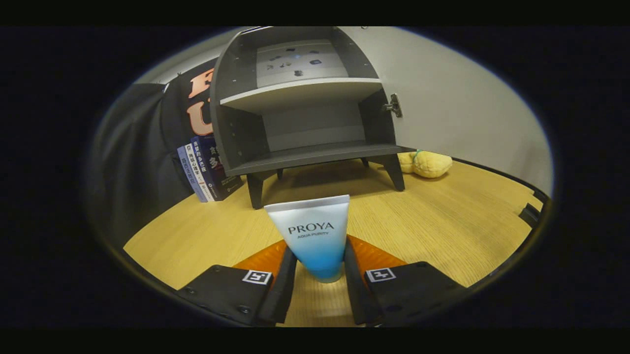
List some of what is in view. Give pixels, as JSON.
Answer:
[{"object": "tube", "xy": [312, 236]}]

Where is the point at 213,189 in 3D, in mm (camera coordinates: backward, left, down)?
(-383, 292, 20)

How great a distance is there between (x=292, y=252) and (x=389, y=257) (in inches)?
2.71

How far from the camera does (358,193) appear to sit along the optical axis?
32.9cm

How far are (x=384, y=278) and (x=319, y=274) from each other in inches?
2.98

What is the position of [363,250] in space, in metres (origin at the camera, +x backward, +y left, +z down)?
(-0.103, -0.033, 0.056)

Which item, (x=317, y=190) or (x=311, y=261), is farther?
(x=317, y=190)

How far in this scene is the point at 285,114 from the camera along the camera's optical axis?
0.412 metres

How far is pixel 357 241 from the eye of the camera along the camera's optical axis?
122 millimetres

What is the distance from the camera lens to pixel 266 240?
22.6 centimetres

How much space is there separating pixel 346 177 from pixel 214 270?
1.311ft

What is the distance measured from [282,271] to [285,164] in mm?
177

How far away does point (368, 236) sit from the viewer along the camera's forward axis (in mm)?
202

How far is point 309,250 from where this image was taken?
101 millimetres

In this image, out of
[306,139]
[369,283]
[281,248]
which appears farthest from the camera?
[306,139]

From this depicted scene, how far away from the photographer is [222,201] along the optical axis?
0.394m

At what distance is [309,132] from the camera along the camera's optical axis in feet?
1.401

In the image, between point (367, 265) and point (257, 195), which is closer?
point (367, 265)
